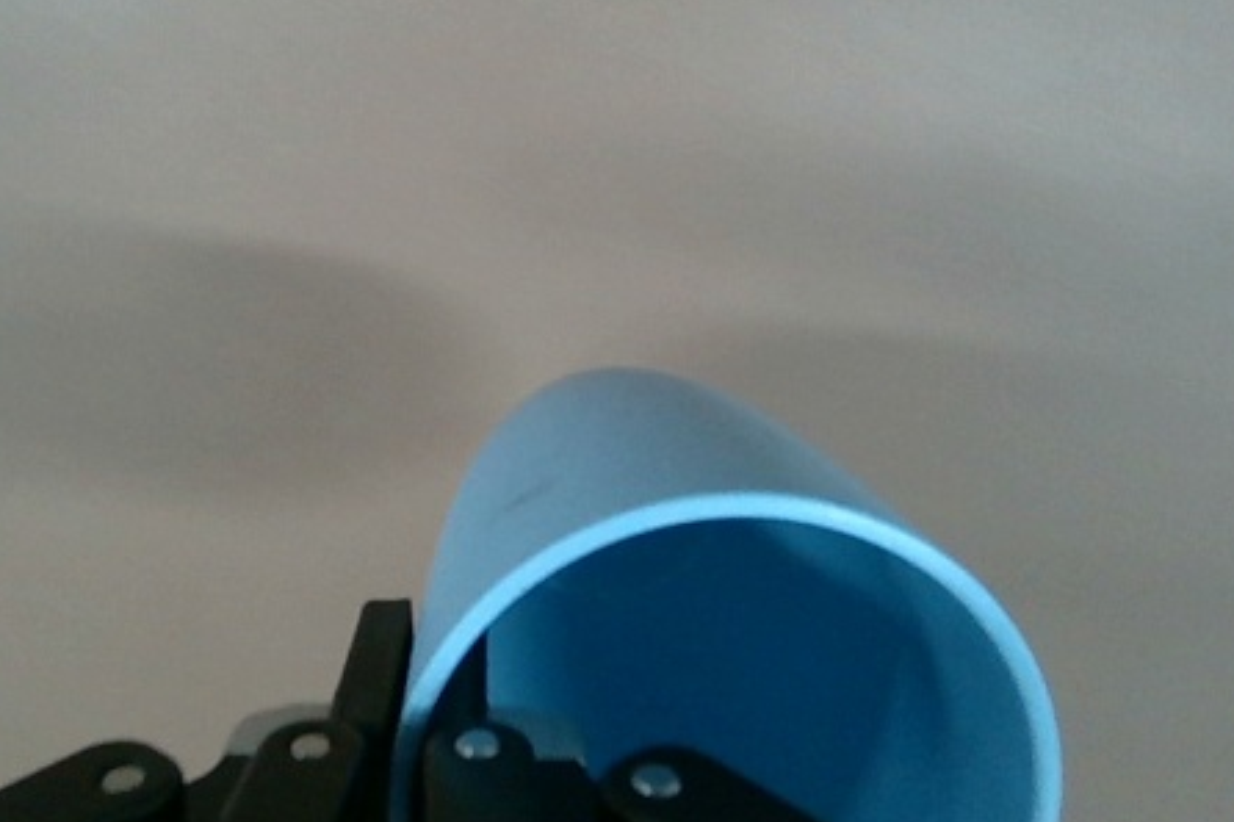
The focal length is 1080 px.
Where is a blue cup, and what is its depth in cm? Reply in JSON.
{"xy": [665, 574], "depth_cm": 22.6}
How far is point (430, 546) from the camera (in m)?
0.312
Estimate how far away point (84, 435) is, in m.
0.302
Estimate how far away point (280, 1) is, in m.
0.278
